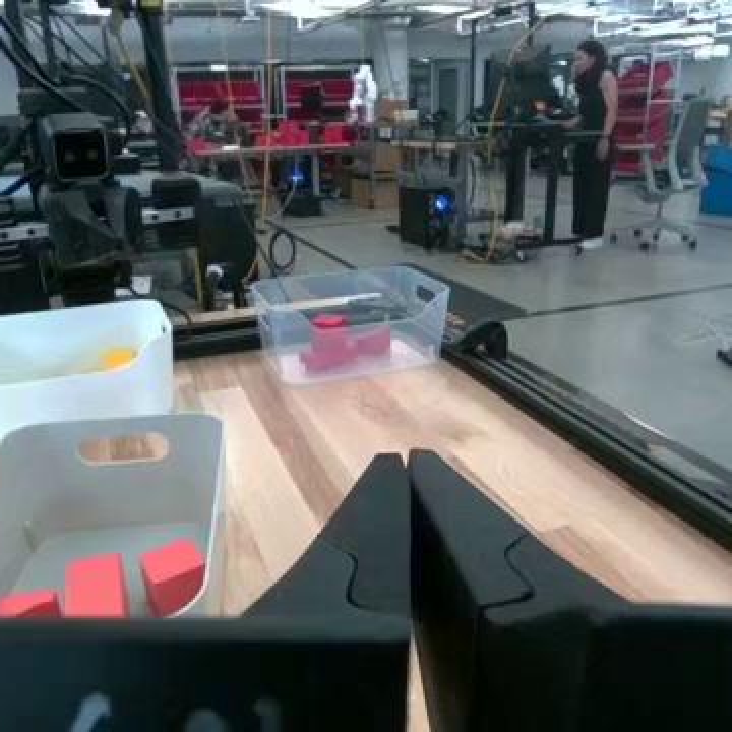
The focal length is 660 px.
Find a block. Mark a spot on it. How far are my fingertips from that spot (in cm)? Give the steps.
Where the fingertips would meet: at (398, 481), depth ≈ 10.9 cm
Block: at (96, 598), depth ≈ 33.1 cm
Forward = object depth - fingertip depth = 33.1 - 10.9 = 22.2 cm
Right of the fingertips ≈ -13.1 cm
Down from the fingertips ≈ 9.7 cm
Distance = sqrt(forward^2 + right^2 + down^2) = sqrt(22.2^2 + (-13.1)^2 + 9.7^2) = 27.5 cm
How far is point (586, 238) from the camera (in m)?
4.83
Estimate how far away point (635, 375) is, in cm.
280.5
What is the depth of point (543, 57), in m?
4.33
